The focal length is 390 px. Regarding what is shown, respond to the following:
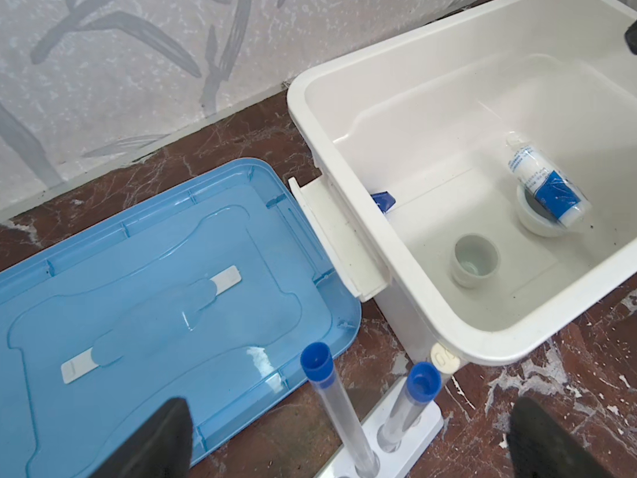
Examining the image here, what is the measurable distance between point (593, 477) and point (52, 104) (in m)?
0.539

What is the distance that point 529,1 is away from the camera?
339 millimetres

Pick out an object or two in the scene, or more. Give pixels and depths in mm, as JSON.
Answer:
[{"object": "upright test tubes", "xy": [405, 415], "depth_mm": 222}]

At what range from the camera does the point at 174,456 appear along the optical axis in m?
0.095

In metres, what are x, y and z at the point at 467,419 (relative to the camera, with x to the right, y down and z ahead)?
(0.126, 0.140, 0.334)

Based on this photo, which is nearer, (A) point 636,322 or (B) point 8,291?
(A) point 636,322

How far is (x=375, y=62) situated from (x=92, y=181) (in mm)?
371

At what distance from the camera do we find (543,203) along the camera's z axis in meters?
0.368

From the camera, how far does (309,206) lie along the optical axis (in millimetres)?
269

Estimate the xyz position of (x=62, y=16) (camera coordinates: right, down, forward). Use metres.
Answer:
(-0.253, -0.209, 0.392)

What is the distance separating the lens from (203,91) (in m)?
0.530

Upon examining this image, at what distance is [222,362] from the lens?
0.368 m

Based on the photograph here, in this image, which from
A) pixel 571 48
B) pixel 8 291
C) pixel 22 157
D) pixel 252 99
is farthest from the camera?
pixel 252 99

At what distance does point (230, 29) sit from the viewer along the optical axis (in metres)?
0.490

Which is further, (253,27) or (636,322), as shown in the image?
(253,27)

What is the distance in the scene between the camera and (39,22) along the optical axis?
1.268 feet

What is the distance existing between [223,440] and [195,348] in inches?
3.14

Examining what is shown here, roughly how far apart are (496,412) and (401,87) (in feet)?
0.914
